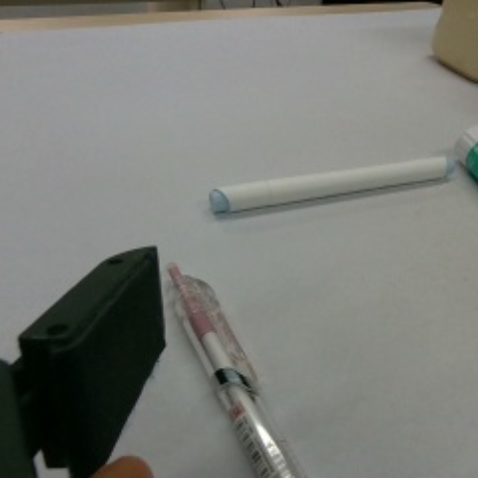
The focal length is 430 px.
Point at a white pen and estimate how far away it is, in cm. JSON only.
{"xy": [218, 351], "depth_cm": 15.1}
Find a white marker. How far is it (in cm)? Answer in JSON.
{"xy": [301, 188], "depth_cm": 22.1}
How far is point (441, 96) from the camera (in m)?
0.35
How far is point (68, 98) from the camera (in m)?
0.28
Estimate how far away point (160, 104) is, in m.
0.29
